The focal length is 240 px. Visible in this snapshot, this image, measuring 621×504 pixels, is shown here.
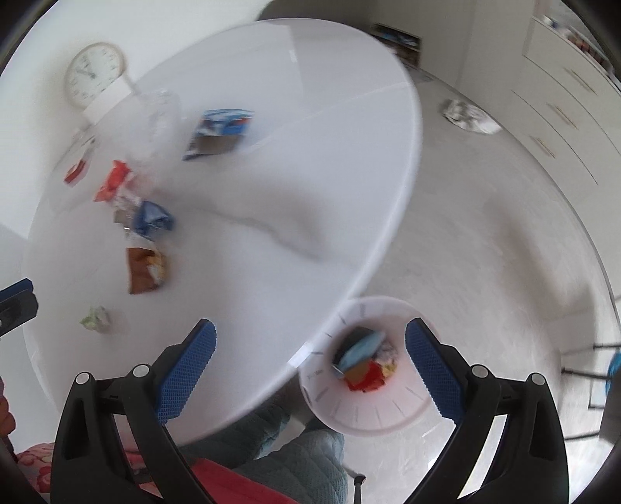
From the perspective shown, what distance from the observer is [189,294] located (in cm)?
20.0

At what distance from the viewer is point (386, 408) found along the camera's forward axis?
1.281 feet

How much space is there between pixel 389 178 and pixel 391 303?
25.1 centimetres

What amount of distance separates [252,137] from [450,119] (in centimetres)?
147.2

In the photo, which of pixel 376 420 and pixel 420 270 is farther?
pixel 420 270

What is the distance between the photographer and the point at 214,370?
0.173m

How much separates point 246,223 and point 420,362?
0.597 ft

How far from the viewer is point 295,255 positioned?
197 millimetres

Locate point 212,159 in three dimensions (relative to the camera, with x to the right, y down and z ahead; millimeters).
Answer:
(-118, -116, 255)

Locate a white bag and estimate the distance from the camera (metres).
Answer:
[468, 116], 1.063 metres

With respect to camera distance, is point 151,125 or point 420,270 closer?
point 151,125

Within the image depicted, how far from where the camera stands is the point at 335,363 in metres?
0.549

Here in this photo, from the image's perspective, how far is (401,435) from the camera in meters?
0.678

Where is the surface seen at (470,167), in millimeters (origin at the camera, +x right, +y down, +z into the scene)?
(863, -476, 1010)

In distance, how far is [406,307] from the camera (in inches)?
14.86

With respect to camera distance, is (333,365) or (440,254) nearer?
(333,365)

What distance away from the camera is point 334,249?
0.193 meters

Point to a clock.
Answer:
(95, 73)

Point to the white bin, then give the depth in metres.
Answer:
(388, 411), 0.373 metres

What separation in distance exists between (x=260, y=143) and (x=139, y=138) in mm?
297
